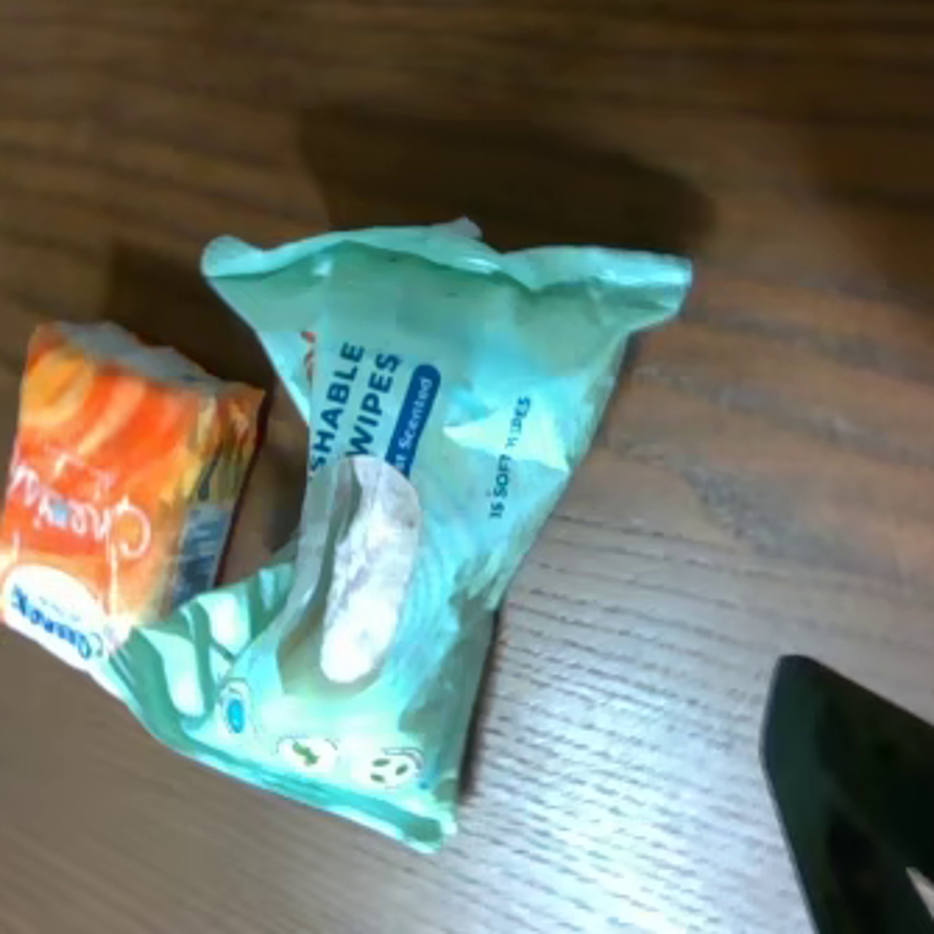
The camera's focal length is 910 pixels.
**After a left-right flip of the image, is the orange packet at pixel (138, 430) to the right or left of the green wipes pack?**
right

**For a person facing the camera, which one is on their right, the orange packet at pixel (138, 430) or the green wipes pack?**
the orange packet

